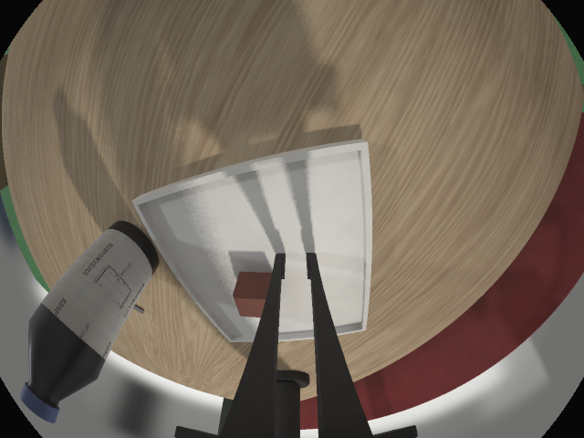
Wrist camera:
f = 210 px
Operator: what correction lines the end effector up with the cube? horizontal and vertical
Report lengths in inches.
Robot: left: 1.3, down: 0.8
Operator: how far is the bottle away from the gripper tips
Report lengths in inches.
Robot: 6.0
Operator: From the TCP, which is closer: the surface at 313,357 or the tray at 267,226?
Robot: tray
